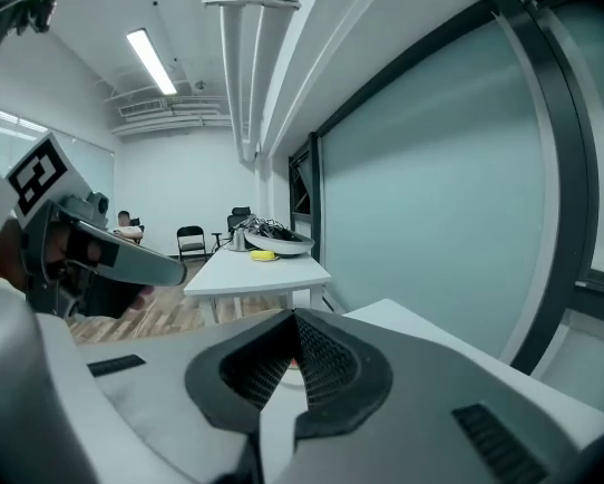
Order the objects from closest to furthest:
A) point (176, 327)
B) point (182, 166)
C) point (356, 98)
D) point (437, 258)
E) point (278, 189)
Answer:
point (437, 258) → point (356, 98) → point (176, 327) → point (278, 189) → point (182, 166)

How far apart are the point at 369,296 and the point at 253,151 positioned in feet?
8.702

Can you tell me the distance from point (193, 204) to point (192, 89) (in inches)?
88.18

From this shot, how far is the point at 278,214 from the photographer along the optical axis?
254.6 centimetres

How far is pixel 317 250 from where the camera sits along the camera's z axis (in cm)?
177.1

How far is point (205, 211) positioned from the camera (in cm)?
316.9

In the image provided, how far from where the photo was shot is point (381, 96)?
28.55 inches

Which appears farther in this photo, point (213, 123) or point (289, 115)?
point (213, 123)

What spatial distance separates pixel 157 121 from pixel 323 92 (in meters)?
3.573

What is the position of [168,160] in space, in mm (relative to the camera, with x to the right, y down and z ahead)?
(-2851, -1721, 2759)

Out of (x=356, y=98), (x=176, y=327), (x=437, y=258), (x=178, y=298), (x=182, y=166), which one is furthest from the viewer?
(x=182, y=166)

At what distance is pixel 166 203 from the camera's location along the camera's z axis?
2911mm

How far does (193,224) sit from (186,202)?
0.496 m

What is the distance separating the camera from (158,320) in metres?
1.319

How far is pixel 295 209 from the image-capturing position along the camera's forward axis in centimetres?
257.0

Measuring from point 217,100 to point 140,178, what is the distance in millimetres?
2382

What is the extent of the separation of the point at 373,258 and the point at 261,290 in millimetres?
732

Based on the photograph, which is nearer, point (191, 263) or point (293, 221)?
point (293, 221)

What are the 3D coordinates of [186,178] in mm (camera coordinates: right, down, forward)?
(-2420, -1297, 2947)

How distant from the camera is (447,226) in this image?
0.566 meters

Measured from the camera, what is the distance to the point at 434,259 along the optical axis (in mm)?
641

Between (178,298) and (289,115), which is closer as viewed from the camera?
(289,115)

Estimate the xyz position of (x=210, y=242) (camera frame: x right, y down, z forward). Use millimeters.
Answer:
(-1952, 32, 3302)
